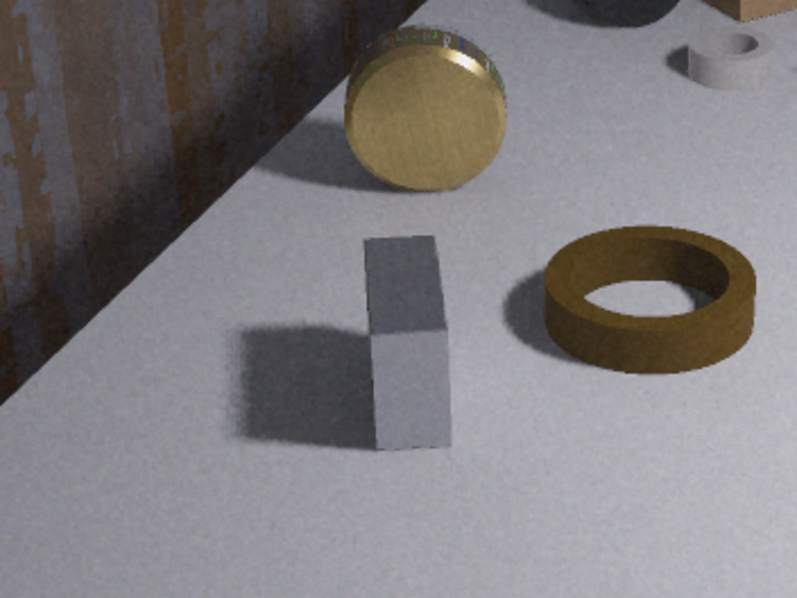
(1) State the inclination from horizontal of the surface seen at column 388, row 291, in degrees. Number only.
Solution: 0
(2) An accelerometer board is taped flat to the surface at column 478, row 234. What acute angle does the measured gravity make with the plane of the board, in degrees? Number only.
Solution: 90
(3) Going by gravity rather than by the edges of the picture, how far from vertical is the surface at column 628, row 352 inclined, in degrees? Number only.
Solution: 0
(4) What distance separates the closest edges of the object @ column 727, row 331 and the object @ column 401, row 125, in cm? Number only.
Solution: 10.0
